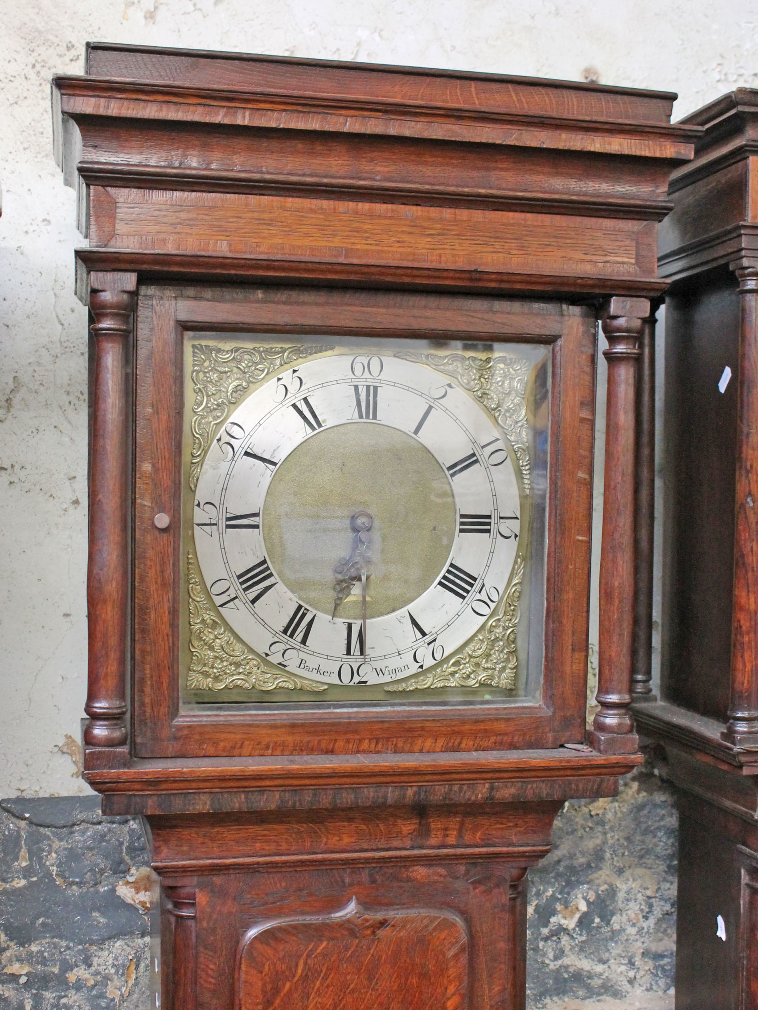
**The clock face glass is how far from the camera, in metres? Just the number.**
1.30

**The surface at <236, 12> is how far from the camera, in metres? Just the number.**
1.54

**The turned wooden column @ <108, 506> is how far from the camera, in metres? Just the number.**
1.23

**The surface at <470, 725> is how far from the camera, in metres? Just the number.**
1.30

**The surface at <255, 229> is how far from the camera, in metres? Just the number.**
1.24

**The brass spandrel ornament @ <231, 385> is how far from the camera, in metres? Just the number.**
1.28

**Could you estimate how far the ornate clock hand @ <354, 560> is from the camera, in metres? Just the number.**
1.30

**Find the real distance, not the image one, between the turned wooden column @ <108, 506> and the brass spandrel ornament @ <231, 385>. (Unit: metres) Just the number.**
0.15

